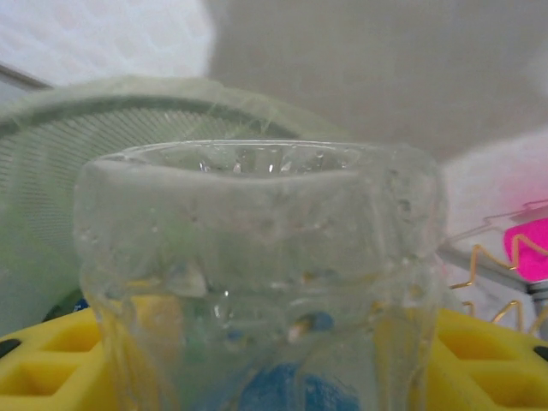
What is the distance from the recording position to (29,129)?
0.139 meters

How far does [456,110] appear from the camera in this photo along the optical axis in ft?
1.170

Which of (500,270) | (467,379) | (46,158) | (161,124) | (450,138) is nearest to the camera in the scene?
(467,379)

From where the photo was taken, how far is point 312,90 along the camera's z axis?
36.8 cm

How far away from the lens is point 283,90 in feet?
1.230

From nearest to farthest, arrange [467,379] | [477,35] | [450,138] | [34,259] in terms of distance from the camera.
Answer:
[467,379]
[34,259]
[477,35]
[450,138]

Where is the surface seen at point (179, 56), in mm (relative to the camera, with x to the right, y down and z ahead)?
(-101, -159, 358)

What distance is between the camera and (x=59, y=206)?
0.618 ft

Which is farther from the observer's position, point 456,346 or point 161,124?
point 161,124

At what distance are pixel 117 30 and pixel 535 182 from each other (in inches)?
21.20

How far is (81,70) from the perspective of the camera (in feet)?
1.334

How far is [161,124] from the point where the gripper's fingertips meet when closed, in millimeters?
124

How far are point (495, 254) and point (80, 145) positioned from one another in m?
0.716

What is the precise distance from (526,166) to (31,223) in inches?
19.94

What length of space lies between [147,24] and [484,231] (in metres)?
0.586

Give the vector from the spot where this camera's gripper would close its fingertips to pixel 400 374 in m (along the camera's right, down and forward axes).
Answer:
(0.021, 0.000, -0.038)

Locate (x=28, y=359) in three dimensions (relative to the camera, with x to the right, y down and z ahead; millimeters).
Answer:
(-43, 27, 58)

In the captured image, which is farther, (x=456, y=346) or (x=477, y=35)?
(x=477, y=35)

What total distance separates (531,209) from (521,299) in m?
0.302

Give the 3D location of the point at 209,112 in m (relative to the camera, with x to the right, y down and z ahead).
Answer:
(-0.034, -0.049, 0.178)

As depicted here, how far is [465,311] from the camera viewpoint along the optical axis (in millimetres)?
598

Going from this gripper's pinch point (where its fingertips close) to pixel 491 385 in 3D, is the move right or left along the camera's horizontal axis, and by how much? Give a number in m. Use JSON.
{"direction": "right", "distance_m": 0.034}

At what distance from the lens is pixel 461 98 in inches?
13.47

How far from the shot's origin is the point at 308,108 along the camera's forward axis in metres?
0.392

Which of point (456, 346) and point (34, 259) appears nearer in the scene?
point (456, 346)

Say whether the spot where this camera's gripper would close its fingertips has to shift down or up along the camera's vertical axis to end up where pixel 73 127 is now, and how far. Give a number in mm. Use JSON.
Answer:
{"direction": "up", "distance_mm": 65}

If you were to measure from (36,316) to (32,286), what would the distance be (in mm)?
81
